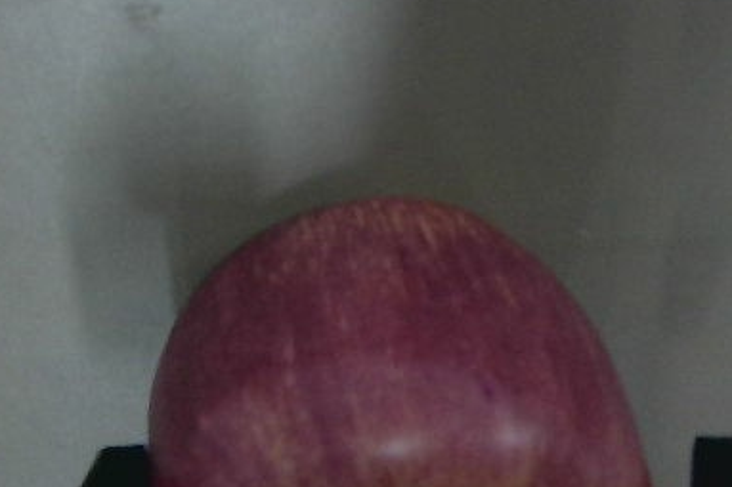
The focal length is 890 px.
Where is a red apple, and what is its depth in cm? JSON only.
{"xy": [390, 417], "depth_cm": 12.0}
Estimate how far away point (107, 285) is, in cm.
16.9
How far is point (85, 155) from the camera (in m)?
0.161
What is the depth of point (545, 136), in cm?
16.4
